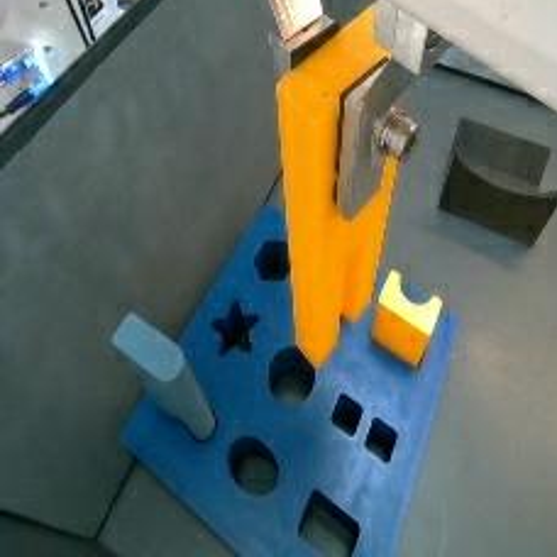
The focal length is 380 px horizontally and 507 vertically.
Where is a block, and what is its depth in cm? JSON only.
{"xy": [401, 328], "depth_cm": 32.8}
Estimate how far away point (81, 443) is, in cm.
33.1
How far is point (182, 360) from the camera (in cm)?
24.8
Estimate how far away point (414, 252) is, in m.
0.468
